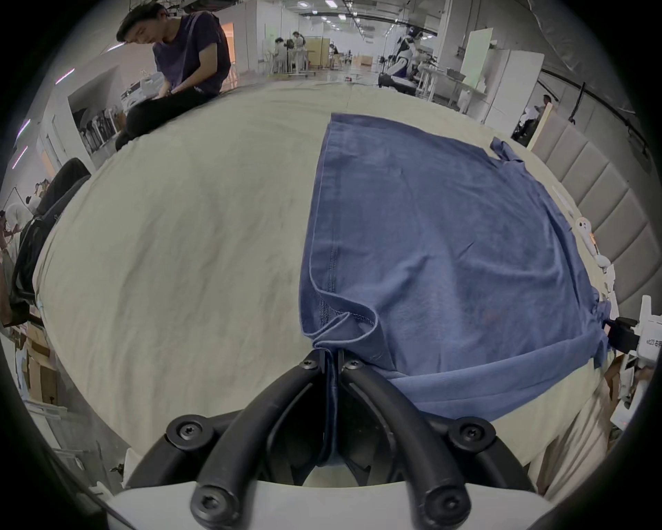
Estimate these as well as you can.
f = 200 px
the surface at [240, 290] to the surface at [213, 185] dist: 13.9 cm
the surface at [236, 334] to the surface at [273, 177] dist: 15.9 cm
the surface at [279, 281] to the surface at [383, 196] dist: 13.4 cm
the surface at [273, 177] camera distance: 19.1 cm
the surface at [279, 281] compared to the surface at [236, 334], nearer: the surface at [236, 334]
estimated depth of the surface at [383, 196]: 19.0 cm
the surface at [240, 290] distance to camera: 12.8 cm
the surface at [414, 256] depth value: 15.5 cm
